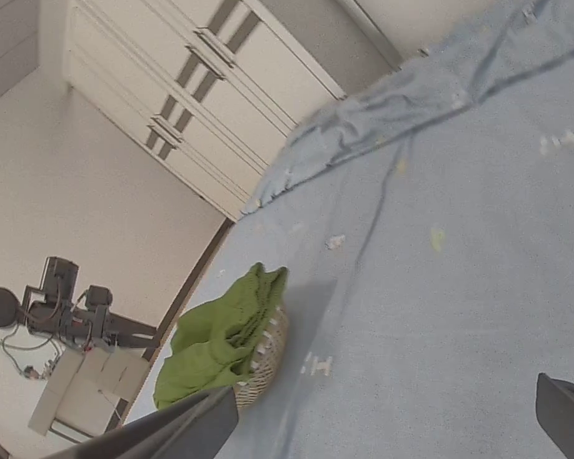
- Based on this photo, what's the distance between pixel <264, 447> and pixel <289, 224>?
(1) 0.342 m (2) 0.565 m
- (2)
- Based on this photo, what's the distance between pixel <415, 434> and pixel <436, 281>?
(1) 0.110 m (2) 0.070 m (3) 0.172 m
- (3)
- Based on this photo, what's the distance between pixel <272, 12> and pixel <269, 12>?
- 0.018 m
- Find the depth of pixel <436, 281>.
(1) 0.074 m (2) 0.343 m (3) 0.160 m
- (2)
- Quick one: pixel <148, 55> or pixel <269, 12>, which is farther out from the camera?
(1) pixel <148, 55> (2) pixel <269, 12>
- (1)
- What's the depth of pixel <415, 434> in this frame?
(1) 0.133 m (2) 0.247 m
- (2)
